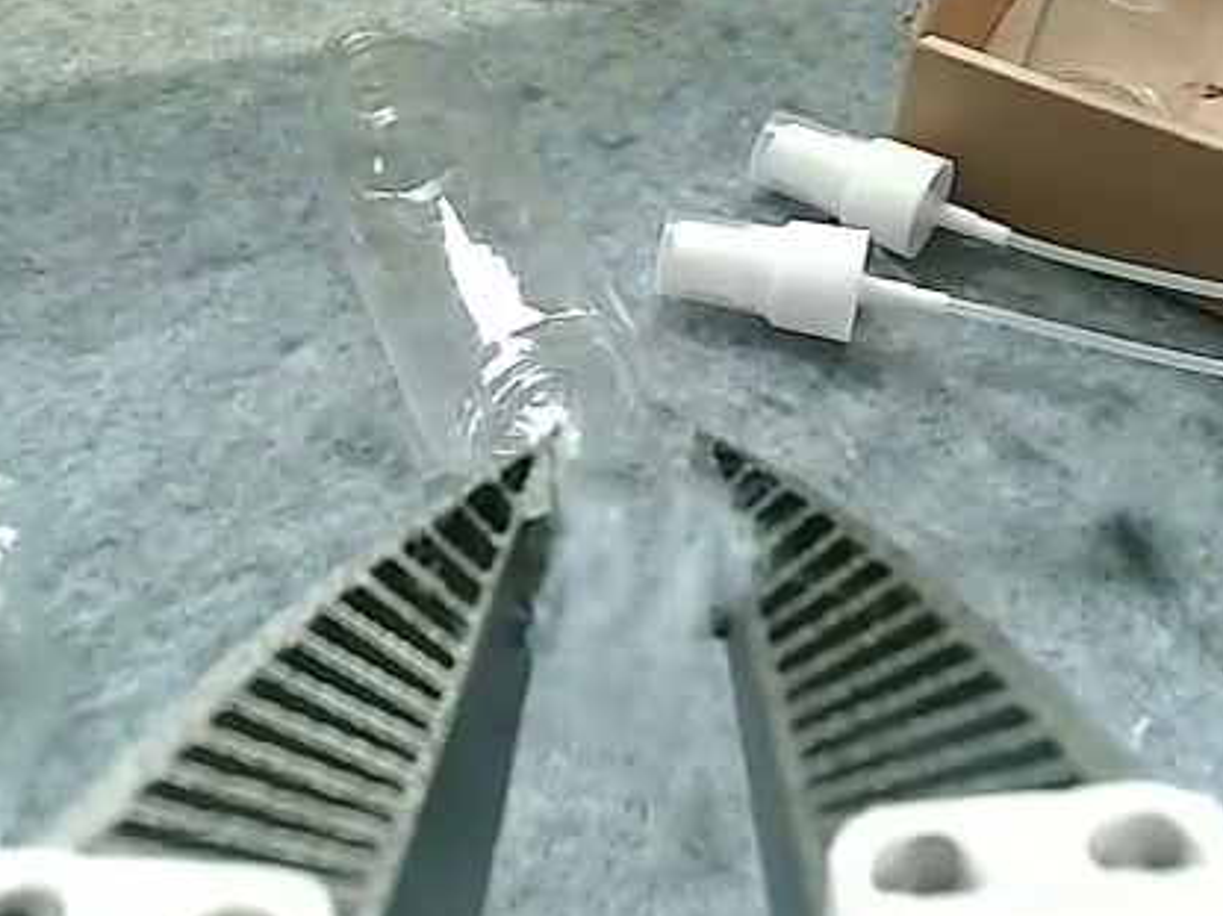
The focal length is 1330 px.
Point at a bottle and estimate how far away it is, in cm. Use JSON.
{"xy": [505, 331], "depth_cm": 26.7}
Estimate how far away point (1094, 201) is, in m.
0.279
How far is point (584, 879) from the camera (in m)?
0.194
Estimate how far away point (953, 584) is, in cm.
23.4
